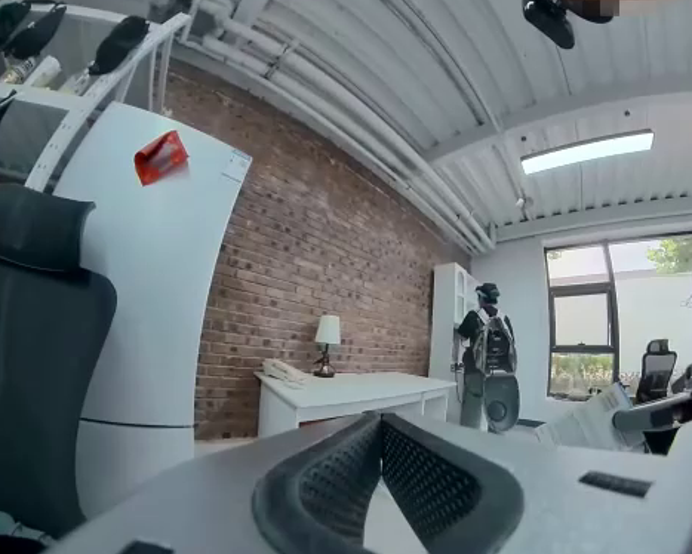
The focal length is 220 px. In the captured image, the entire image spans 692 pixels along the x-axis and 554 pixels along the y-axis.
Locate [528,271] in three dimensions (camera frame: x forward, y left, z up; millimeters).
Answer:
(2573, -2547, 147)

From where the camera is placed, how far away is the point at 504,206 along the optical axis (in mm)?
2561

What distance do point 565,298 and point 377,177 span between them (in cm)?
306.5

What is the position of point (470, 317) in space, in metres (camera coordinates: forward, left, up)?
(1.707, -1.059, -0.332)

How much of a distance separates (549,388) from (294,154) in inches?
152.17

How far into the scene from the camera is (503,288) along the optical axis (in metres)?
2.77

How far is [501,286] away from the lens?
2795mm

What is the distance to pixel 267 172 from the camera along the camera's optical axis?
4.521 ft

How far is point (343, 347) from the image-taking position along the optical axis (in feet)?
5.06

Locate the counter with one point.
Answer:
[344, 393]

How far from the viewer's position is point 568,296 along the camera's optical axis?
2.28m

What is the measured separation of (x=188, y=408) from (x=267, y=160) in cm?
141.9

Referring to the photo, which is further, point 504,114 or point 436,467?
point 504,114

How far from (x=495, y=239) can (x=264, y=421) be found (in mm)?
3522

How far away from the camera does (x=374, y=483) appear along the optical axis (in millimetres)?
81

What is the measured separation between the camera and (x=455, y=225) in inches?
104.70

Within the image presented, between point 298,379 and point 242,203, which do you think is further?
point 242,203
